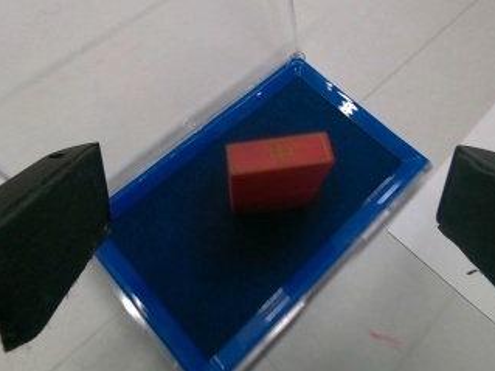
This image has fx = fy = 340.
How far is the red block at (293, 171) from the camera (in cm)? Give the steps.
Actual size ≈ 3.4 cm
Opposite edges: (228, 180), (331, 167)
Apparent size = sqrt((331 - 228)^2 + (180 - 167)^2) = 104 px
Distance = focal length * actual size / apparent size = 340 * 3.4 / 104 = 11.1 cm
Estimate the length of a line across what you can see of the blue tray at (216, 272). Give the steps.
Actual size ≈ 13.1 cm
Opposite edges: (142, 317), (355, 104)
Apparent size = sqrt((355 - 142)^2 + (317 - 104)^2) = 301 px
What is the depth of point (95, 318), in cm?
13.7
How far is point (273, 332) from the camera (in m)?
0.123
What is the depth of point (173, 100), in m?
0.179
